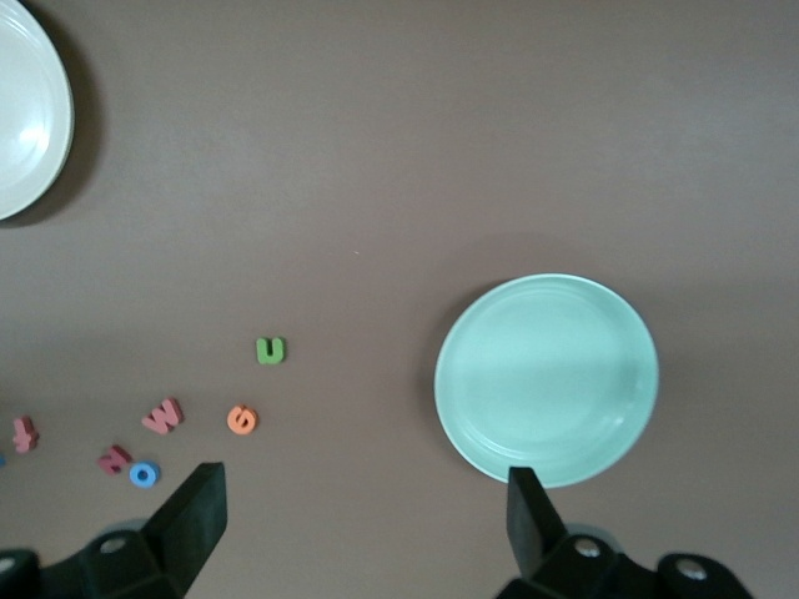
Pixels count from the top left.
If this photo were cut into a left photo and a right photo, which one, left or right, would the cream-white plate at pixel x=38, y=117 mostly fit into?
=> left
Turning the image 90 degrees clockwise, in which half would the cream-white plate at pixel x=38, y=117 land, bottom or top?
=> top
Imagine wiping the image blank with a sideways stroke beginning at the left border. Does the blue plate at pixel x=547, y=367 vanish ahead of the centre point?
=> no
